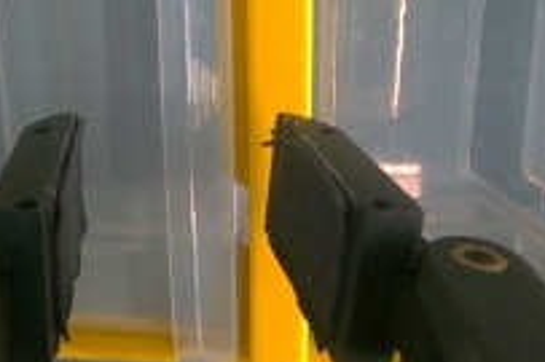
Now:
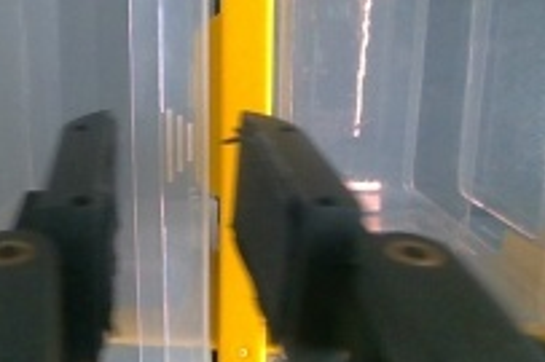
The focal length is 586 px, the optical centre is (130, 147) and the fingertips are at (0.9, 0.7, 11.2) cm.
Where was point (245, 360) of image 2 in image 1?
out of view
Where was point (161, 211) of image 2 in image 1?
[191, 210]
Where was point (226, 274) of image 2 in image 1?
[260, 274]
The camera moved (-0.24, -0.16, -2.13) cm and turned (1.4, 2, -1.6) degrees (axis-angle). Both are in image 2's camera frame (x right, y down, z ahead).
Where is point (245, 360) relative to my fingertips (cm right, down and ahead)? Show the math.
Match in image 1: out of view, so can't triangulate
Depth by eye ≈ 13.9 cm
Right of the camera = (x − centre x) × depth / focal length = (245 − 130) × 13.9 / 586 = 2.7 cm
Down from the camera = (y − centre y) × depth / focal length = (360 − 147) × 13.9 / 586 = 5.1 cm
Offset = (right, down, depth) − fingertips = (2.7, 5.1, 13.9) − (0.9, 0.7, 11.2) = (1.8, 4.4, 2.7) cm
Between the fingers? no
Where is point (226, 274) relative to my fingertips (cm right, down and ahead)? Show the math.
Match in image 1: (260, 274)
Lens distortion: small
Corrected for the turn = (260, 274) rotated by (-1.4, -2, 1.6) degrees = (236, 291)
Disparity in y = 291 − 274 = 17 px
Pixels from centre = 291 − 147 = 144 px
Depth = (focal length × move down − pixels from centre × move ahead) / disparity = (586 × (-0.16) − 144 × (-2.13)) / 17 = (-93.76 − (-306.72)) / 17 = 212.96 / 17 = 12.5 cm
Right of the camera = (x − centre x) × depth / focal length = (226 − 130) × 12.5 / 586 = 2.0 cm
Down from the camera = (y − centre y) × depth / focal length = (274 − 147) × 12.5 / 586 = 2.7 cm
Offset = (right, down, depth) − fingertips = (2.0, 2.7, 12.5) − (0.9, 0.7, 11.2) = (1.1, 2.0, 1.3) cm
Between the fingers? no
